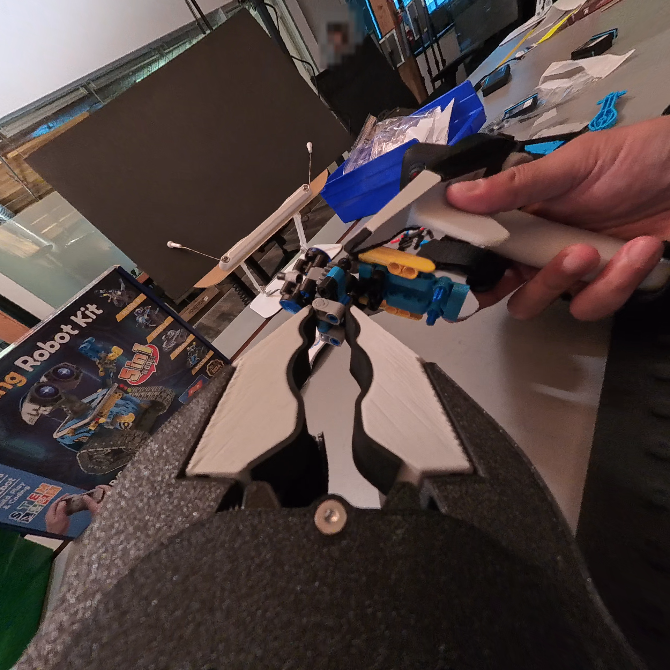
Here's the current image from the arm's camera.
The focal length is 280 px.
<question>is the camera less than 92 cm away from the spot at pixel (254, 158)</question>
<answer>yes</answer>
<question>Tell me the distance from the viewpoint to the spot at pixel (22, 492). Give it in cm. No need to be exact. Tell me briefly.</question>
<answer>Close to 35 cm.</answer>
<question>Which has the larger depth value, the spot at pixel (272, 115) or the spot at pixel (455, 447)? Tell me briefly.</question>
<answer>The spot at pixel (272, 115), by depth.</answer>
